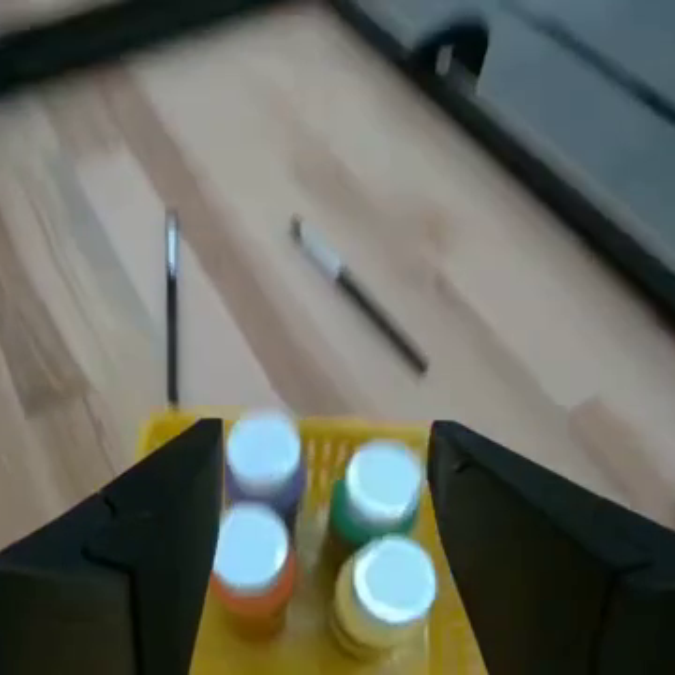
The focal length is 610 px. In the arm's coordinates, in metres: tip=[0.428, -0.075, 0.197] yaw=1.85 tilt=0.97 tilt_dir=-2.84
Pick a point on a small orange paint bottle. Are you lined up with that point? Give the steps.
Small orange paint bottle: pixel (255, 555)
Spot straight below the gripper: (309, 635)
Offset right in the image ≈ -0.019 m
Offset up in the image ≈ 0.009 m
Image right, in the arm's axes = (cos(yaw), sin(yaw)) = (cos(1.85), sin(1.85)) = (-0.276, 0.961)
Image up, in the arm's axes = (-sin(yaw), cos(yaw)) = (-0.961, -0.276)
Move = offset right × image right + offset up × image up = -0.019 × (-0.276, 0.961) + 0.009 × (-0.961, -0.276) = (-0.003, -0.021) m
New position = tip + move = (0.428, -0.075) + (-0.003, -0.021) = (0.425, -0.096) m
Length of the move = √((-0.003)² + (-0.021)²) = 0.021 m
Lined up (within 0.02 m)? 0.021 ≥ 0.02, so no
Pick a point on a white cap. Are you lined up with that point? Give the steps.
White cap: pixel (263, 450)
Spot straight below the gripper: (309, 635)
Offset right in the image ≈ -0.017 m
Offset up in the image ≈ 0.045 m
Image right, in the arm's axes = (cos(yaw), sin(yaw)) = (cos(1.85), sin(1.85)) = (-0.276, 0.961)
Image up, in the arm's axes = (-sin(yaw), cos(yaw)) = (-0.961, -0.276)
Move = offset right × image right + offset up × image up = -0.017 × (-0.276, 0.961) + 0.045 × (-0.961, -0.276) = (-0.039, -0.029) m
New position = tip + move = (0.428, -0.075) + (-0.039, -0.029) = (0.389, -0.104) m
Length of the move = √((-0.039)² + (-0.029)²) = 0.049 m
Lined up (within 0.02 m)? 0.049 ≥ 0.02, so no
